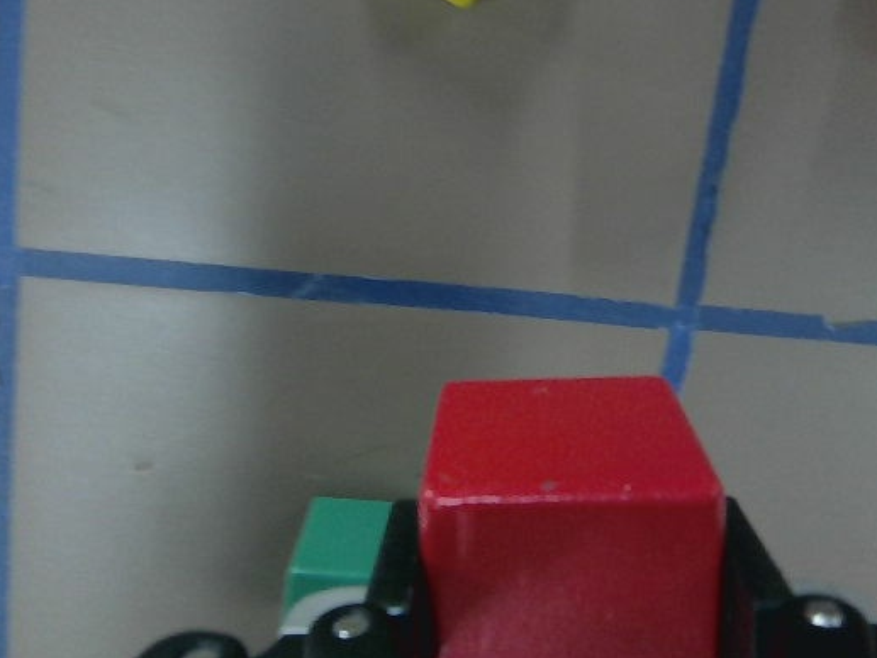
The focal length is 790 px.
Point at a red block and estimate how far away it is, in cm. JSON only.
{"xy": [572, 504], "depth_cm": 12.3}
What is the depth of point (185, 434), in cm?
29.7
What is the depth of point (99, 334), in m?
0.288
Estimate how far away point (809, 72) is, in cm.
29.0
